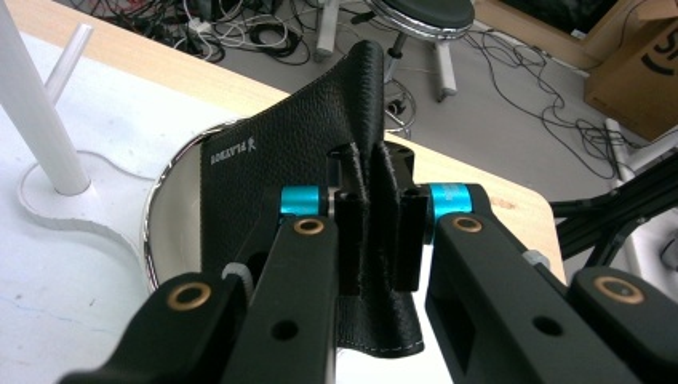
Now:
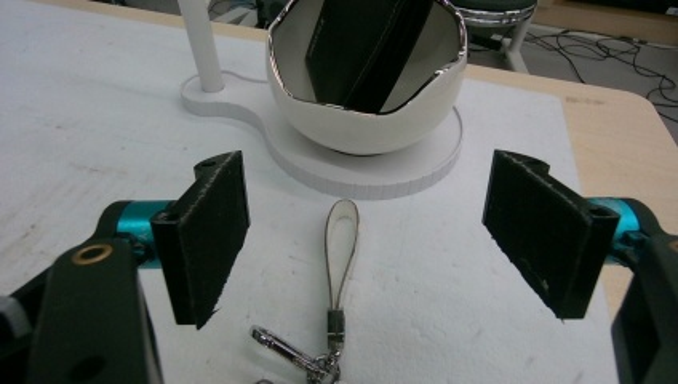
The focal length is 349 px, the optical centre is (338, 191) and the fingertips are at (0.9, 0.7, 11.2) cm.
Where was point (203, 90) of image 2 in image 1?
[56, 191]
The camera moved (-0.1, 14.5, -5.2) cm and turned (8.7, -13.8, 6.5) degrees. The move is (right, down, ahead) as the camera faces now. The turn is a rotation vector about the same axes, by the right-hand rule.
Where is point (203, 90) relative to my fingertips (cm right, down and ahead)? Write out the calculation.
Same point in image 1: (56, 191)
Lens distortion: small
Without the rotation = (56, 191) rotated by (-8.7, 13.8, -6.5) degrees = (175, 264)
Disparity in y = 264 - 90 = 174 px
Pixels from centre = 264 - 191 = 73 px
Depth = (focal length · move down - pixels from centre · move ahead) / disparity = (349 · 14.5 - 73 · (-5.2)) / 174 = (5060.5 - (-379.6)) / 174 = 5440.1 / 174 = 31.3 cm
Right of the camera = (x - centre x) · depth / focal length = (203 - 338) · 31.3 / 349 = -12.1 cm
Down from the camera = (y - centre y) · depth / focal length = (90 - 191) · 31.3 / 349 = -9.1 cm
Offset = (right, down, depth) - fingertips = (-12.1, -9.1, 31.3) - (0.9, 0.7, 11.2) = (-13.0, -9.8, 20.1) cm
Between the fingers? no
